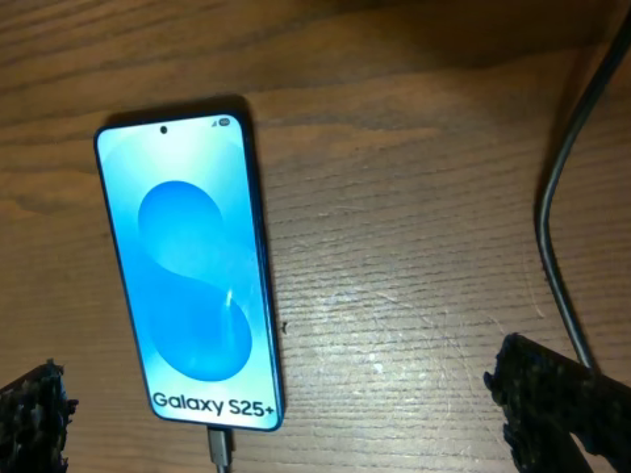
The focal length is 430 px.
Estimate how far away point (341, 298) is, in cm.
19.1
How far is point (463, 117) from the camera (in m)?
0.159
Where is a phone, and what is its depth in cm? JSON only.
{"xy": [176, 158], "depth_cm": 18.4}
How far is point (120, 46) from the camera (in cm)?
18.6
